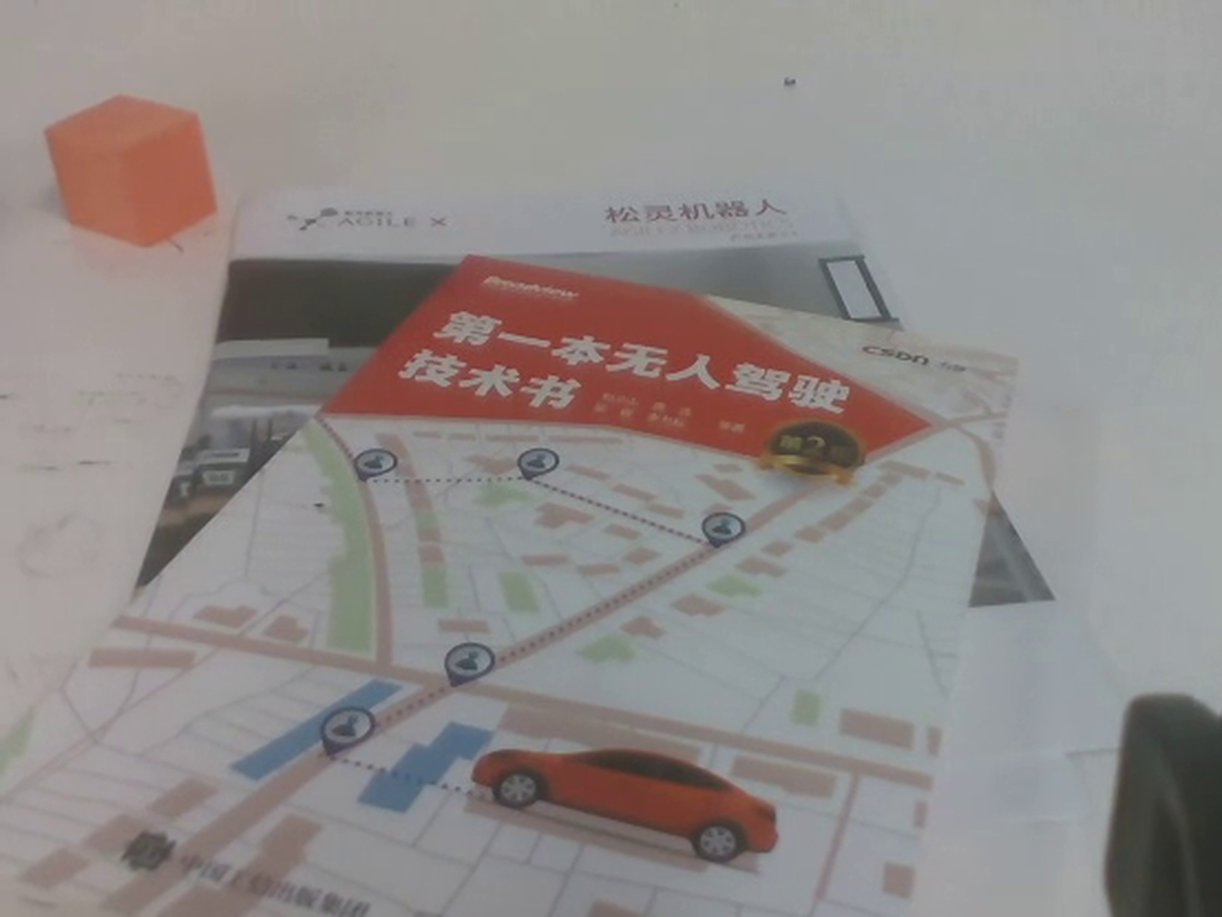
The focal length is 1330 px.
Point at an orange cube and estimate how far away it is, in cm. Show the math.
Position in the image: (133, 166)
Opposite edges: (116, 97), (151, 246)
Apparent size = √((151 − 116)² + (246 − 97)²) = 153 px
Actual size ≈ 5.4 cm
Distance = focal length × actual size ÷ apparent size = 1330 × 5.4 ÷ 153 = 46.9 cm
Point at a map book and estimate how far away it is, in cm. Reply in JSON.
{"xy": [577, 641], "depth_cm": 30.1}
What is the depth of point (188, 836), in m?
0.260
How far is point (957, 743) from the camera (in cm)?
29.2
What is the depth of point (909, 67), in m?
0.612
